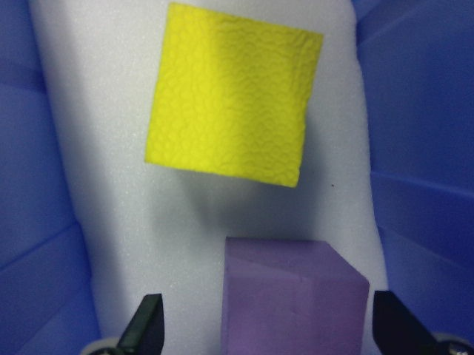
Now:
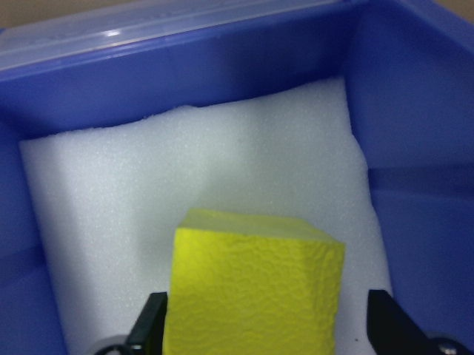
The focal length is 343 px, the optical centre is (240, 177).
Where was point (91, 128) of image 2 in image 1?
out of view
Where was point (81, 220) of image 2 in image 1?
[80, 48]
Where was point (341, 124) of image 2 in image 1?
out of view
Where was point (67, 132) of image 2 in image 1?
out of view
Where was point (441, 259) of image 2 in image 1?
[413, 81]
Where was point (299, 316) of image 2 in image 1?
[278, 98]
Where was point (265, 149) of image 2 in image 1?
out of view
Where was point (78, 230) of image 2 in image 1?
[77, 58]
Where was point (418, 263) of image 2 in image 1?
[393, 99]
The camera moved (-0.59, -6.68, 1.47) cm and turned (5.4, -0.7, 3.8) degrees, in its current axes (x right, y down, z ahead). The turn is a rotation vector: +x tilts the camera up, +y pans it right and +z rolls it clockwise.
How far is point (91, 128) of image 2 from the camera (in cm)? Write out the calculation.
Match in image 1: out of view, so can't triangulate
Depth by eye: about 17.6 cm
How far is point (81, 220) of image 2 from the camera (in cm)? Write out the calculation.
Match in image 1: (80, 48)
Lens distortion: small
With the camera's turn undone = (80, 48) rotated by (-5.4, 0.7, -3.8) degrees = (83, 95)
Shift in y = 95 - 220 = -125 px
Pixels from centre = 95 - 177 = -82 px
Depth = (focal length * move down - pixels from centre * move ahead) / shift = (343 * (-6.68) - (-82) * 1.47) / (-125) = (-2291.24 - (-120.54)) / (-125) = -2170.7 / (-125) = 17.4 cm
